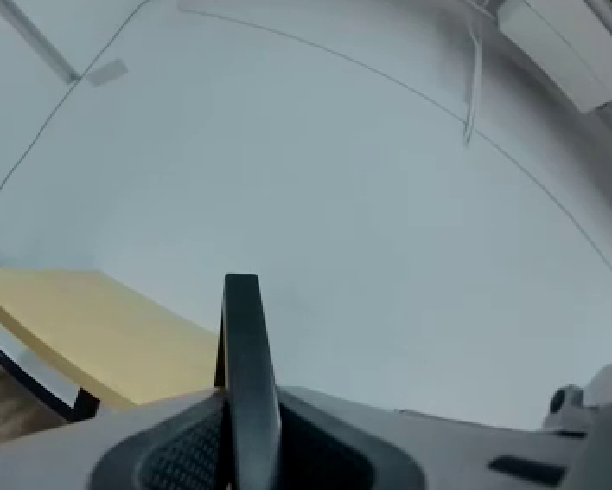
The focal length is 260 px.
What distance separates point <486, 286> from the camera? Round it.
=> Around 117 cm
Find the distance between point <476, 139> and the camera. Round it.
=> Around 124 cm
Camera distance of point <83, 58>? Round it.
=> Around 73 cm
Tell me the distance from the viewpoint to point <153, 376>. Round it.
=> Around 41 cm
